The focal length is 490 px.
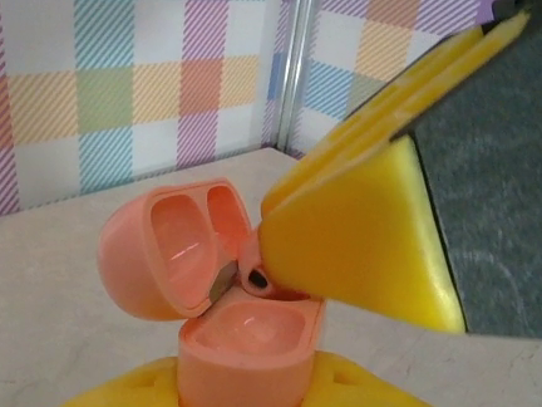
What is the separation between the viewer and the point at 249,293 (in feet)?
0.319

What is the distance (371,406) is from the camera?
70mm

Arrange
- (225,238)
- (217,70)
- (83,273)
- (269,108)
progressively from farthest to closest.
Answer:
(269,108), (217,70), (83,273), (225,238)

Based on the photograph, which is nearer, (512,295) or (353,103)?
(512,295)

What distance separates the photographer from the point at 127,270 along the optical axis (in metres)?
0.070

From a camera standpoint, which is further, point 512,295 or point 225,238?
point 225,238

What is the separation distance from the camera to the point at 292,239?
9.5 cm

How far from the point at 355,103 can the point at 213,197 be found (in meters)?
0.805

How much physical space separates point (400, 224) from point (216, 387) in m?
0.038

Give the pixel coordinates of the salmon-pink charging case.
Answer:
(246, 353)

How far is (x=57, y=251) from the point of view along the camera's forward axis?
541mm

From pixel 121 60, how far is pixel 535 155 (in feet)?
2.158

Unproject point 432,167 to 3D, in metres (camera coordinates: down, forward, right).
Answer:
(-0.005, 0.075, 0.024)

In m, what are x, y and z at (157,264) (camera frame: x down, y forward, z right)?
(0.009, 0.069, -0.016)

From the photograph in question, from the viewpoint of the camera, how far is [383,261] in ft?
0.277

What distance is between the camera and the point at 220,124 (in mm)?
858

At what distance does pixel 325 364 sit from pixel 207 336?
0.066 feet

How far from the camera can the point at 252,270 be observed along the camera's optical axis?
102 mm
